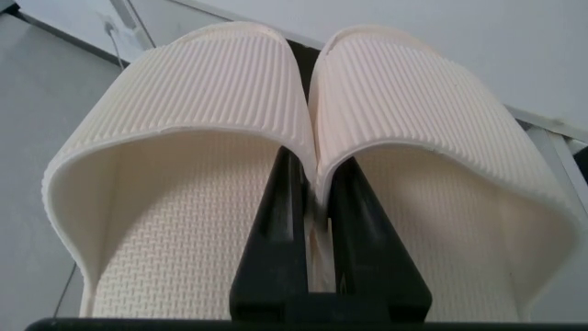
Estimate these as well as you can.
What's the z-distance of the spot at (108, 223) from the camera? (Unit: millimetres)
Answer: 201 mm
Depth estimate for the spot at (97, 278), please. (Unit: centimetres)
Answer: 18.2 cm
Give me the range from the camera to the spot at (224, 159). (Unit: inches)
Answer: 8.3 in
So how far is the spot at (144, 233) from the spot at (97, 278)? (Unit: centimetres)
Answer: 3.6 cm
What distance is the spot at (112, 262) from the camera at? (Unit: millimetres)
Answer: 185 mm
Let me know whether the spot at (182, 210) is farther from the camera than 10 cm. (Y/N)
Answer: Y
